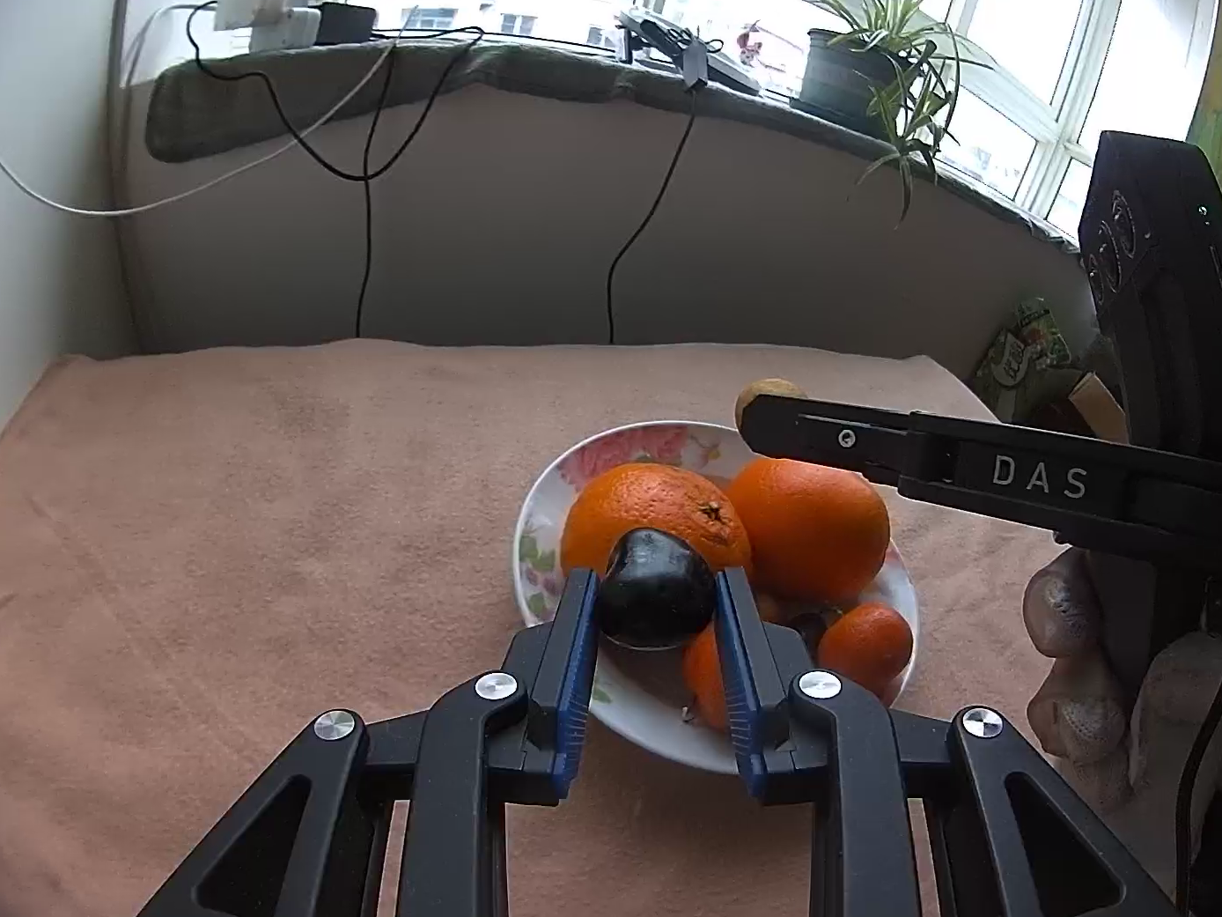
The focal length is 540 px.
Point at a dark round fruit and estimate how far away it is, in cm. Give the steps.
Pixel: (658, 594)
Edge pixels: (599, 581), (716, 601)
Apparent span = √((716 − 599)² + (601 − 581)²) = 119 px
Actual span ≈ 2.6 cm
Depth = focal length × actual span / apparent span = 540 × 2.6 / 119 = 11.8 cm
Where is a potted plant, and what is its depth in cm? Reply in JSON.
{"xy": [879, 62], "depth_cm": 41.9}
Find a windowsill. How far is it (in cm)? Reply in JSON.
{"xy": [491, 64], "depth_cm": 33.2}
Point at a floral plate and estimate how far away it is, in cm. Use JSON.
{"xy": [544, 500], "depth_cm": 22.4}
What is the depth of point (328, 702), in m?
0.16
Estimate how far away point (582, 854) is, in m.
0.14
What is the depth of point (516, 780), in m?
0.07
